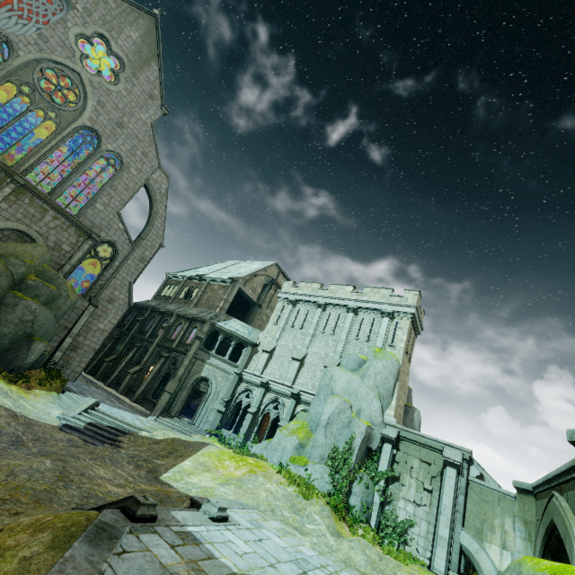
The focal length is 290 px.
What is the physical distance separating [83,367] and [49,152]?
56.0 ft

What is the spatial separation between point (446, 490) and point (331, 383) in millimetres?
8551

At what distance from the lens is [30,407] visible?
48.4ft

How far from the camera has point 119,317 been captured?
26312 millimetres

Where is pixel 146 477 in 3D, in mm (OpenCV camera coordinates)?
(-6385, 8628, 13055)

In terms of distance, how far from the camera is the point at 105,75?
28.6m

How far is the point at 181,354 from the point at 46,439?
14.2m

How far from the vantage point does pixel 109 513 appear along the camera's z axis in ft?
21.4

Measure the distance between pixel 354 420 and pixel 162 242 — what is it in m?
23.9

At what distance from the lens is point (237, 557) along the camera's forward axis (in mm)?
7277

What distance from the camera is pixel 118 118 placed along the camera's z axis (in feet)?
82.1

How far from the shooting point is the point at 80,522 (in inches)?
241

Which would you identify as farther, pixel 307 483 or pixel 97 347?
pixel 97 347

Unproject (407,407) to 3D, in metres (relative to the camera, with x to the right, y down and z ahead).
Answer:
(9.35, 9.35, 22.42)

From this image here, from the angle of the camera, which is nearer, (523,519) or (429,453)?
(523,519)

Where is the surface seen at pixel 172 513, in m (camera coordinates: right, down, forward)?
(-3.20, 6.25, 7.96)

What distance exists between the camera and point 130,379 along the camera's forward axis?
27203 mm

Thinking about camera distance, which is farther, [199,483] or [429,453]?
[429,453]

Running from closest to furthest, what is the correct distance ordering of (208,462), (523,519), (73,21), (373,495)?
1. (523,519)
2. (208,462)
3. (373,495)
4. (73,21)

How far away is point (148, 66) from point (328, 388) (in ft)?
107

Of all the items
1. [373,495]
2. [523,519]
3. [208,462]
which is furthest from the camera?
[373,495]

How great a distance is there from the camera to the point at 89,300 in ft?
78.7

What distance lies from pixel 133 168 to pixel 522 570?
32.0m
